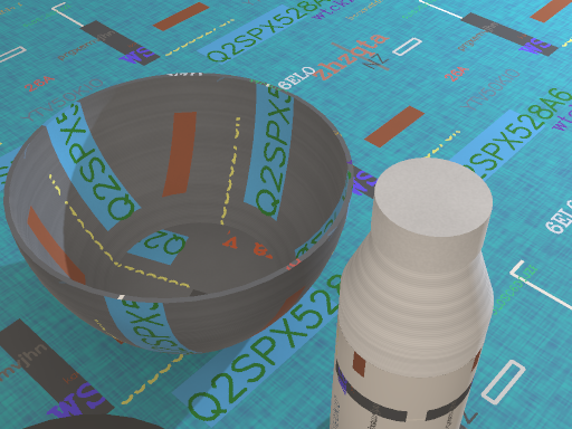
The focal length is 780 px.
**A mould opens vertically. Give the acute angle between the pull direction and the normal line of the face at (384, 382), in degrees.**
90

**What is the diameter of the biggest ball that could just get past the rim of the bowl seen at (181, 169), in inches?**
4.9

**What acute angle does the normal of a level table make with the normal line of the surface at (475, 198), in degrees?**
0

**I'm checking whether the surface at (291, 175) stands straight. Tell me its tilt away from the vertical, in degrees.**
24

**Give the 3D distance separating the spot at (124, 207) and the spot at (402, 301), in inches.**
7.0

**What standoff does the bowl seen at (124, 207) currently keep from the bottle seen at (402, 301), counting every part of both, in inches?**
0.8

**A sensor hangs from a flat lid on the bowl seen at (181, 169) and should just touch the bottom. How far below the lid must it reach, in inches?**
2.5

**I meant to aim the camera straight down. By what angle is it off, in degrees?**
46

